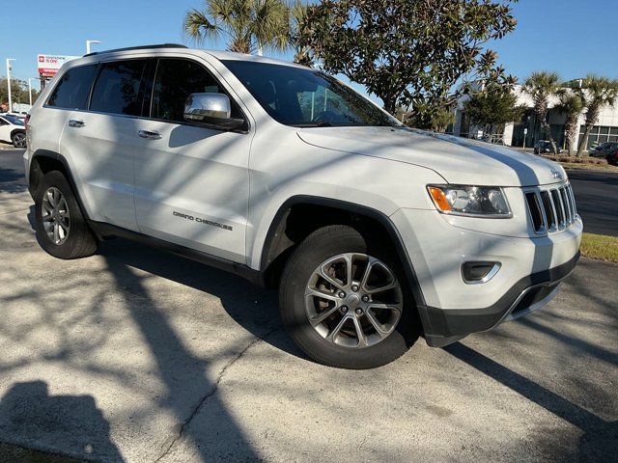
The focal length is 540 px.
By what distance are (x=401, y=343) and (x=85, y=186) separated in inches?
122

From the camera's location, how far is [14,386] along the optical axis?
2.96 meters

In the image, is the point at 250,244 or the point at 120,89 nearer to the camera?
the point at 250,244

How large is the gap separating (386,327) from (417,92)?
409cm

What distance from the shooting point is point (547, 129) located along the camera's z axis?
1805 inches

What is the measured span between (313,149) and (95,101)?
2.55 m

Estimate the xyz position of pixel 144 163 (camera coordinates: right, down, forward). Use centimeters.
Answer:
(-126, -52, 413)

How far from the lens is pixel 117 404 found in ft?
9.31

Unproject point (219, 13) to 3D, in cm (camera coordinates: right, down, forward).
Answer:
(-221, -540, 1338)

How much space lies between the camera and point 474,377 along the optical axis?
3.33 m

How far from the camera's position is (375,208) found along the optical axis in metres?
2.95

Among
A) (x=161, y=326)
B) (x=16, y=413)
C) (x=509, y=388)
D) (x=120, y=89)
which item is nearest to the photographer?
(x=16, y=413)

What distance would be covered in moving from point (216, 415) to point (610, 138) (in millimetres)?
73173

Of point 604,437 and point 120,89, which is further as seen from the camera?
point 120,89

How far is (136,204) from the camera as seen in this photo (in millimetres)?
4215

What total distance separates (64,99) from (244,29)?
962cm

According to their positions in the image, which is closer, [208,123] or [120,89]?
[208,123]

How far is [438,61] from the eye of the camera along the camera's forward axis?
629 cm

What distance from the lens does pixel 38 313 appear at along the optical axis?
399cm

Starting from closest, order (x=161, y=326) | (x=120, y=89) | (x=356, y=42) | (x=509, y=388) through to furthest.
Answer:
(x=509, y=388), (x=161, y=326), (x=120, y=89), (x=356, y=42)

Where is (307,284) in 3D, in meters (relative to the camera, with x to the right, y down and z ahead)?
(-0.01, 0.32, 3.27)

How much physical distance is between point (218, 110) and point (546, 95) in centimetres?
4705

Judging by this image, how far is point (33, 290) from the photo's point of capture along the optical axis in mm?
4465
